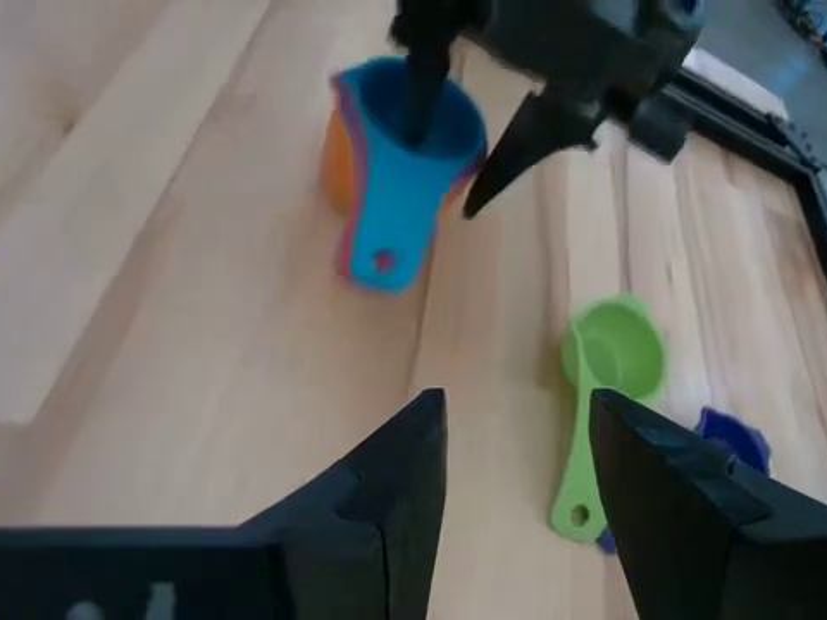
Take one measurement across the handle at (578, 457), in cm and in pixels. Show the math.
Real size ~ 8.1 cm
Edge pixels: (578, 378), (578, 541)
Size in pixels = 541 - 378 = 163 px
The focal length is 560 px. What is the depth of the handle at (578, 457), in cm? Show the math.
Depth = focal length * real size / size in pixels = 560 * 8.1 / 163 = 27.8 cm
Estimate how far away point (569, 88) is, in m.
0.213
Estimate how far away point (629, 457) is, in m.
0.086
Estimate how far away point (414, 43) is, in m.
0.241
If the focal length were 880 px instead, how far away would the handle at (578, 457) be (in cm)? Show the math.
Depth = focal length * real size / size in pixels = 880 * 8.1 / 163 = 43.7 cm
